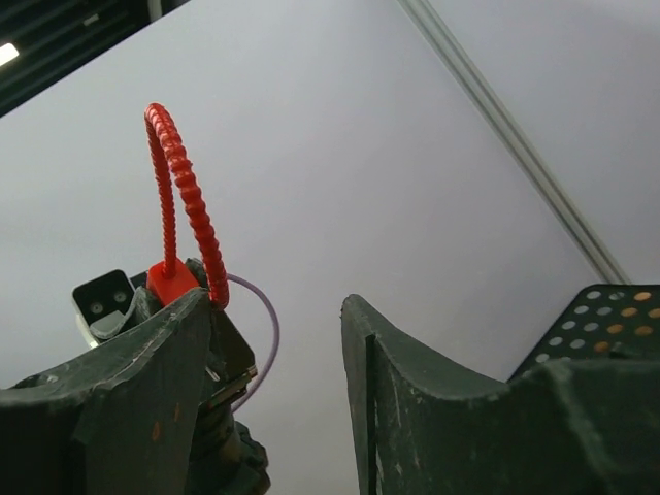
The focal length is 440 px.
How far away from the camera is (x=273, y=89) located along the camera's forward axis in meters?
0.781

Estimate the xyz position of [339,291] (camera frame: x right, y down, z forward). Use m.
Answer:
(0.016, 0.077, 0.785)

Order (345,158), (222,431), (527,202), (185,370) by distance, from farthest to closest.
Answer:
(527,202), (345,158), (222,431), (185,370)

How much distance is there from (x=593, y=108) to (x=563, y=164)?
0.447 ft

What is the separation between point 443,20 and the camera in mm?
862

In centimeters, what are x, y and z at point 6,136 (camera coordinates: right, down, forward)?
(-50.6, -17.4, 64.6)

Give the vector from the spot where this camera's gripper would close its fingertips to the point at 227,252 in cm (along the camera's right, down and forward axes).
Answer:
(-15.5, -0.9, 58.6)

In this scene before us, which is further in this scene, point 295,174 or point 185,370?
point 295,174

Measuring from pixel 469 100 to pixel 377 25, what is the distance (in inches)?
9.13

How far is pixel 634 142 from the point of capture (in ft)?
2.413

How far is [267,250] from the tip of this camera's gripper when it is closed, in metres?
0.613

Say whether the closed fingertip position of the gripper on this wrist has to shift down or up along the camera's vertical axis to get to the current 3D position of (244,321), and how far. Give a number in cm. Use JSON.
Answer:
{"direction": "down", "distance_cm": 10.6}

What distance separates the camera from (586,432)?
33mm

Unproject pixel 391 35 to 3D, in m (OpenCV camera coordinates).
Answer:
(0.116, -0.407, 0.857)

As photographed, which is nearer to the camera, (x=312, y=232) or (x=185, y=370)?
(x=185, y=370)

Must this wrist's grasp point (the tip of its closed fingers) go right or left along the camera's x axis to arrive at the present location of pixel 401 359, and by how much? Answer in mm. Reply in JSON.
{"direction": "right", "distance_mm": 32}

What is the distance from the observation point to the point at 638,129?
0.716m

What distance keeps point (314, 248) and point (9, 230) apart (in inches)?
19.10

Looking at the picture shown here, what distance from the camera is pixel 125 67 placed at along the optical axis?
0.710 meters

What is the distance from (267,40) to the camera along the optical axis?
78.5 cm

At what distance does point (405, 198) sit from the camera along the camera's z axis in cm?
83.8

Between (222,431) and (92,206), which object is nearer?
(222,431)

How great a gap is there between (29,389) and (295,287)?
0.702 m

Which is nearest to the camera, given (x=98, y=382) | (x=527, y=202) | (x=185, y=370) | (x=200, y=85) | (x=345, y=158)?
(x=98, y=382)

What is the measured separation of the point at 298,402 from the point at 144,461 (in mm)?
703

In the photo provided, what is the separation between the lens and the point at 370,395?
0.282 feet

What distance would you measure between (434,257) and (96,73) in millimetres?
671
